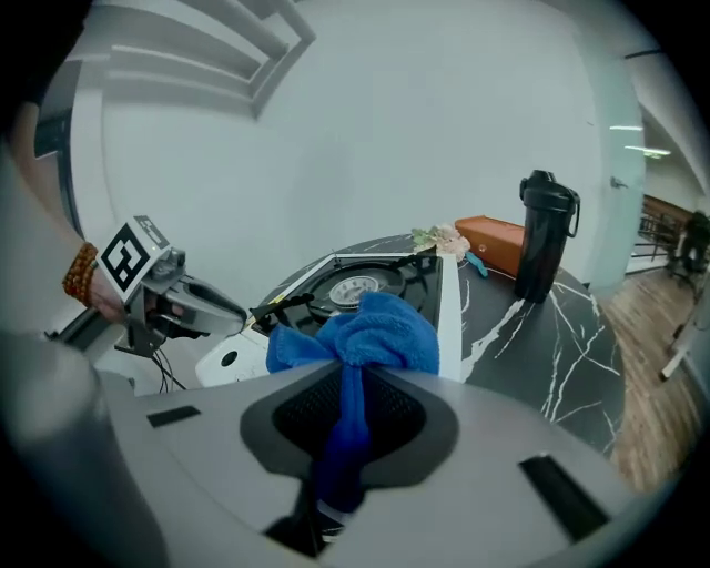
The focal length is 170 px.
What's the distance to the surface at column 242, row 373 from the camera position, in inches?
Approximately 5.2 in.
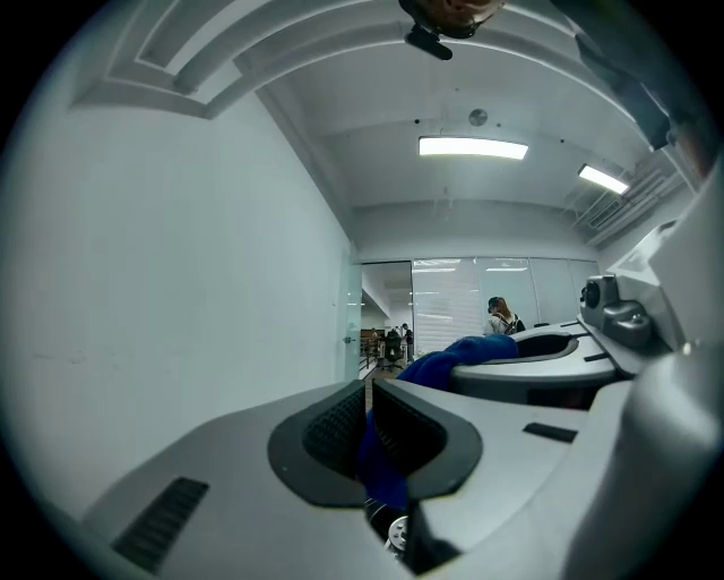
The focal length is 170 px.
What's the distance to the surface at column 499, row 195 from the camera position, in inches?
Approximately 88.2 in.
